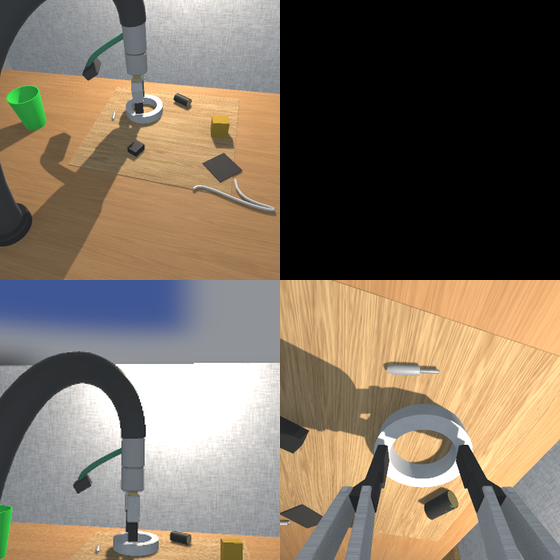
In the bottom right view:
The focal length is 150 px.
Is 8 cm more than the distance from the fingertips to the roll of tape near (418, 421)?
Yes
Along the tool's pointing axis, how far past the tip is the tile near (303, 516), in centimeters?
Approx. 2.9 cm
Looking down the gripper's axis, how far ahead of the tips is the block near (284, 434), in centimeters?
Approx. 1.6 cm
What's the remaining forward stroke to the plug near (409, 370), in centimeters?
Approx. 2.2 cm
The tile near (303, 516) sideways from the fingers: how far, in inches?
Left 8.9 in
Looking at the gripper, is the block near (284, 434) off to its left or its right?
Left
